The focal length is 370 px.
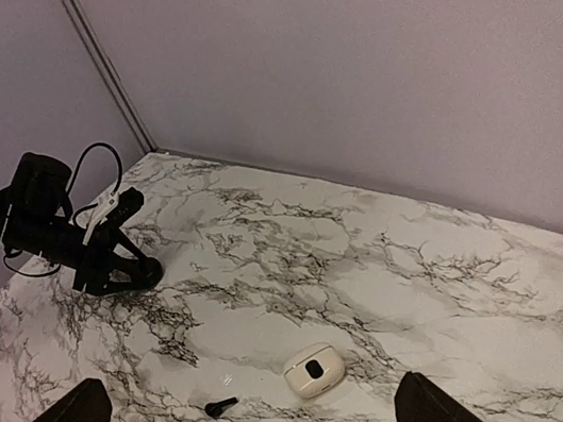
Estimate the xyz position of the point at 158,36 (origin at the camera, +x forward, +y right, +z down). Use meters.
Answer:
(0.584, -0.217, -0.316)

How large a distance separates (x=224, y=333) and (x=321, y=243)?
0.530 feet

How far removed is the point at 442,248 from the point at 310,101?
0.256m

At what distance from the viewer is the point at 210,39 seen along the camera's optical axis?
20.26 inches

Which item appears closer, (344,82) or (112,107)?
(344,82)

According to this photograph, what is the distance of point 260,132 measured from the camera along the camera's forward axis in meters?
0.600

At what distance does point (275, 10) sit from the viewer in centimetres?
41.2

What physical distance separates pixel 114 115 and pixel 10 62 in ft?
0.989

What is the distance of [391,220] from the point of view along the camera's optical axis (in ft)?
1.468

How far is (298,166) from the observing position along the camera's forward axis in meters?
0.596

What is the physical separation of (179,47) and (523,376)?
657mm

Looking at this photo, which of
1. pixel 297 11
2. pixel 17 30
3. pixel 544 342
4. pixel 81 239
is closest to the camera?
pixel 544 342

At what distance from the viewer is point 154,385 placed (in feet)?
1.173

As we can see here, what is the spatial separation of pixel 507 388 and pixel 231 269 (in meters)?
0.347

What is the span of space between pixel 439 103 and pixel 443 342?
246mm

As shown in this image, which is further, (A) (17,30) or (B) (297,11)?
(A) (17,30)

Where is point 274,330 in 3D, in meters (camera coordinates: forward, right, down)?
(0.376, -0.007, 0.126)

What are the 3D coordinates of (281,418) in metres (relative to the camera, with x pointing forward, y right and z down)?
(0.297, 0.003, 0.188)

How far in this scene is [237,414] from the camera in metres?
0.310

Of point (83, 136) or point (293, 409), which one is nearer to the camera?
point (293, 409)

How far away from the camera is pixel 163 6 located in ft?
1.706

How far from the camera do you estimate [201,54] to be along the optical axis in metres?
0.552

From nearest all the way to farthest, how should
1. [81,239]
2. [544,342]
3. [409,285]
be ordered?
[544,342], [409,285], [81,239]
